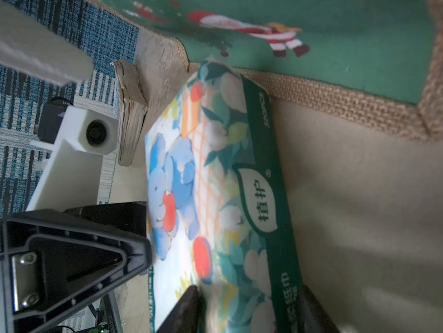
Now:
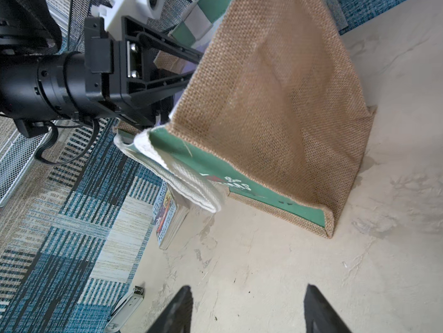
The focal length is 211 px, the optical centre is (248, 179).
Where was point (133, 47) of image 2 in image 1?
moved
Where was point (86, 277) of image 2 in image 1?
hidden
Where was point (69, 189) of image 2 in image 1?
out of view
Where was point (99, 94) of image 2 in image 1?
moved
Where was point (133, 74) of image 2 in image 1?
moved
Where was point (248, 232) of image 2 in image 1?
hidden
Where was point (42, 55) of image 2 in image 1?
moved
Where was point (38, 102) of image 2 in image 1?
moved
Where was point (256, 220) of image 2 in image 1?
hidden
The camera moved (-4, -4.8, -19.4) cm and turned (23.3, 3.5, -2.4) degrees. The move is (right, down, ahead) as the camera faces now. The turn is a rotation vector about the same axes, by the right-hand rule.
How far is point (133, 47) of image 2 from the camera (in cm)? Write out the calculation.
Same point in image 1: it moved, so can't triangulate
Depth ≈ 18.9 cm
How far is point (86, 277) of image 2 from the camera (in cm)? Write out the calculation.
Same point in image 1: hidden, so can't triangulate
Depth ≈ 65.0 cm
